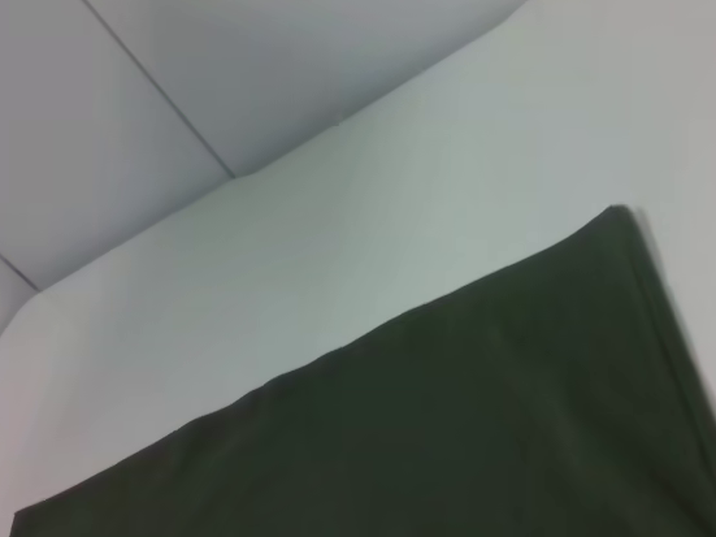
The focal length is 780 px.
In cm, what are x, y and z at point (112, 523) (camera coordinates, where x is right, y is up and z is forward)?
(-17.3, -17.9, 55.6)

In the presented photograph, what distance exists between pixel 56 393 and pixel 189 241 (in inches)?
8.37

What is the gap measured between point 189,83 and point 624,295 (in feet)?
1.977

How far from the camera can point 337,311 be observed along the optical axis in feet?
1.908

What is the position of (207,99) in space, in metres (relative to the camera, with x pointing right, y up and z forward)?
(-0.169, 0.190, 0.884)

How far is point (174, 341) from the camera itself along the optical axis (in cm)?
71.5

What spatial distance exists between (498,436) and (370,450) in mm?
83

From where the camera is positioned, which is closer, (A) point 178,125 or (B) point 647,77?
(B) point 647,77

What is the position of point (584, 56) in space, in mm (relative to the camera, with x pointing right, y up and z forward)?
(182, 171, 641)

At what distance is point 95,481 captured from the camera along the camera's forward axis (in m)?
0.614

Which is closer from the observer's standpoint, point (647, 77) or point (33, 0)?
point (647, 77)

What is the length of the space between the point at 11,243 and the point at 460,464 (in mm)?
850

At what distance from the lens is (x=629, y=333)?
39.6 centimetres

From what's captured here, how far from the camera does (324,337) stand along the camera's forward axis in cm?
56.6

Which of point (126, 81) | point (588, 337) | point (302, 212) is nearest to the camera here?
point (588, 337)

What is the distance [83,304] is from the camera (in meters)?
0.947

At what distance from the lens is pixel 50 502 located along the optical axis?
0.634m

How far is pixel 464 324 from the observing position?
0.479 meters

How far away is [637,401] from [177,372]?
16.34 inches

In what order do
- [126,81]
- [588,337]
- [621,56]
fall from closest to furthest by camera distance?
[588,337] → [621,56] → [126,81]

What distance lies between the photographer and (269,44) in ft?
2.737

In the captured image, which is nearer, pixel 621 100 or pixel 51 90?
pixel 621 100

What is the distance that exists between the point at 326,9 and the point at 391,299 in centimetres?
38.7
